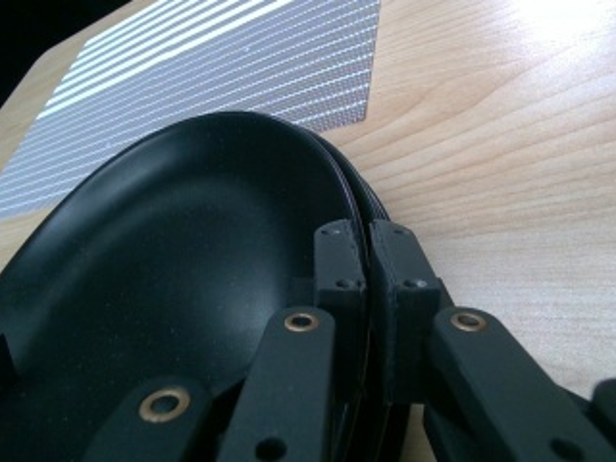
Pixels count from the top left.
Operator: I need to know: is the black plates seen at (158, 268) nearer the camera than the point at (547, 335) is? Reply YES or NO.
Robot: NO
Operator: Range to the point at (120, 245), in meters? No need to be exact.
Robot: 0.21 m
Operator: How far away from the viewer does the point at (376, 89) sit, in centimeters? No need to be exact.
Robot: 22 cm
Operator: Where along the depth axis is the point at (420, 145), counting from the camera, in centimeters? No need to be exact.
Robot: 19 cm
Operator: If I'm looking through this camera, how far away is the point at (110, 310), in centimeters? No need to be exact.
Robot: 20 cm
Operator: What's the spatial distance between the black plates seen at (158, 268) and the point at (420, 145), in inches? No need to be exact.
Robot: 5 in
